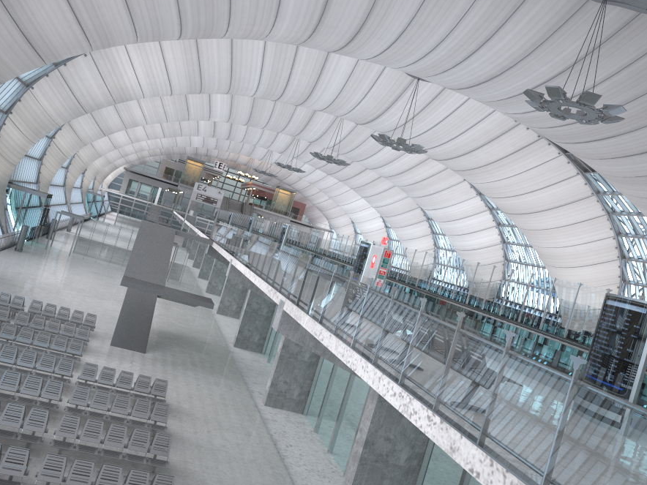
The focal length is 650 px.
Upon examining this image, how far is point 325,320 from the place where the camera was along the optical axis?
1105 centimetres

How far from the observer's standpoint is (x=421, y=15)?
28613 mm

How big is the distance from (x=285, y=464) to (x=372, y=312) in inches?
452

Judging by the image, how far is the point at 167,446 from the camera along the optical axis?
1600 centimetres

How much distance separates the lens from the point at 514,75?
3198 cm

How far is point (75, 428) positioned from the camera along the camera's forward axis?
15.4m

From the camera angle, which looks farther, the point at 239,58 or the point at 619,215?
the point at 619,215

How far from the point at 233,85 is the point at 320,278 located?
3808 centimetres

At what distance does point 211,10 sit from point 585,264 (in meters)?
39.6

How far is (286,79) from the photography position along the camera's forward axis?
4617 centimetres

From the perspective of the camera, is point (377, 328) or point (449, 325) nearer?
point (449, 325)

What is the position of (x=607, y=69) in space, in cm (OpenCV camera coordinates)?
(1322, -803, 2986)

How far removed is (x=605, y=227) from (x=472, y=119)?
1467cm

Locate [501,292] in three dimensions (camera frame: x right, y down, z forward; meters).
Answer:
(4.89, 1.37, 17.76)

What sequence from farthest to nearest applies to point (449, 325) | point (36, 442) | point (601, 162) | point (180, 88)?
point (180, 88) → point (601, 162) → point (36, 442) → point (449, 325)

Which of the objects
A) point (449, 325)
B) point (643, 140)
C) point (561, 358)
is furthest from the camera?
point (643, 140)

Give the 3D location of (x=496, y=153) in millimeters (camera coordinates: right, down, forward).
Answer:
(13358, -6891, 49780)

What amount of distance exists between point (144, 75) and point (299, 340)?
114ft

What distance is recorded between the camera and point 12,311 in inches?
1006

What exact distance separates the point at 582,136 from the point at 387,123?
18016 millimetres

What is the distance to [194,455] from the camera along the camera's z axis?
56.9ft

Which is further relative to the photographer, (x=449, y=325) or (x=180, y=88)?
(x=180, y=88)

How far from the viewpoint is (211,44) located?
4240 centimetres
